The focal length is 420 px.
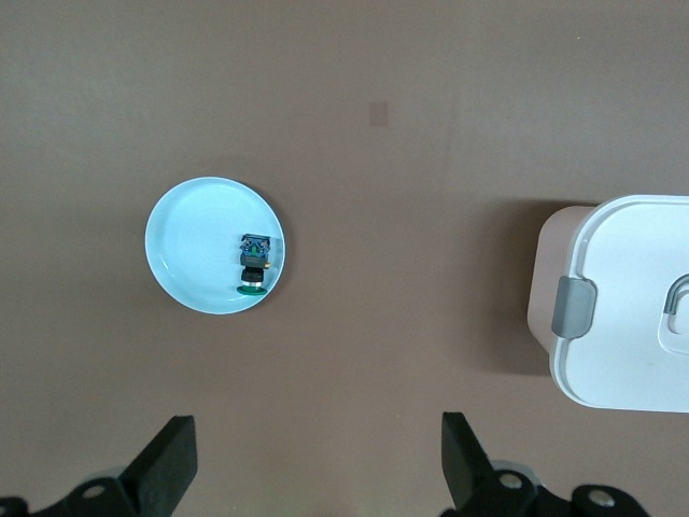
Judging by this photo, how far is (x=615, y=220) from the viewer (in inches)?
15.96

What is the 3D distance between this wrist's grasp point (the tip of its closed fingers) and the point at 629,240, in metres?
0.39

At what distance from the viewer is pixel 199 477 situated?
25.74 inches

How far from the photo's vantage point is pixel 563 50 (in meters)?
0.52

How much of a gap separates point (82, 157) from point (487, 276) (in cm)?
56.7

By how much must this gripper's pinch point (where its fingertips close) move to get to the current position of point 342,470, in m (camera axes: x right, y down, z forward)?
(0.003, 0.263, 0.488)

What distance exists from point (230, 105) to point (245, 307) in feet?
0.87

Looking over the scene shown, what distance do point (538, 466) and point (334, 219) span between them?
50.5 cm

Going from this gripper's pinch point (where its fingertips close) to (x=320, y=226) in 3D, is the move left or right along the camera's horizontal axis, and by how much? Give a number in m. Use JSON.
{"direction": "left", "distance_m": 0.027}

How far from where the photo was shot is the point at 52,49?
1.688 feet

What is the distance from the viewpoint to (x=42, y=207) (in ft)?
1.83

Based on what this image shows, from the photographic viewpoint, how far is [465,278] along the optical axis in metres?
0.58

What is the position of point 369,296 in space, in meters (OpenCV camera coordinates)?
(0.031, 0.047, 0.588)

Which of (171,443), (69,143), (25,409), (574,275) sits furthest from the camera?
(25,409)

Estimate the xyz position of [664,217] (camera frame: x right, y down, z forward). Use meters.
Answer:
(0.310, -0.045, 0.404)

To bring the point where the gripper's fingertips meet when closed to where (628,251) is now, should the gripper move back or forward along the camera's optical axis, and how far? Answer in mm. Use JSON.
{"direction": "forward", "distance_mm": 247}

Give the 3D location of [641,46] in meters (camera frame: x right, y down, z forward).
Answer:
(0.367, -0.270, 0.518)

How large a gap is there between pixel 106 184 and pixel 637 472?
901 mm

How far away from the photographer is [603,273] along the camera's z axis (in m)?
0.41

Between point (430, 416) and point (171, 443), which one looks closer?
point (171, 443)

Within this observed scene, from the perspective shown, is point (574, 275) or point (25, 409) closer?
point (574, 275)

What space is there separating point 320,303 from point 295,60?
0.32 meters

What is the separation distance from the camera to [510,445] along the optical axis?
64.4 centimetres

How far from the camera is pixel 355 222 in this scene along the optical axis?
565 millimetres

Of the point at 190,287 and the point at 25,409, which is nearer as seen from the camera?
the point at 190,287

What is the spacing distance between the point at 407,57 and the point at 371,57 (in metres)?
0.04

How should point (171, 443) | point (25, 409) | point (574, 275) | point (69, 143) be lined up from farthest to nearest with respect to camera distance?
point (25, 409) > point (69, 143) > point (574, 275) > point (171, 443)
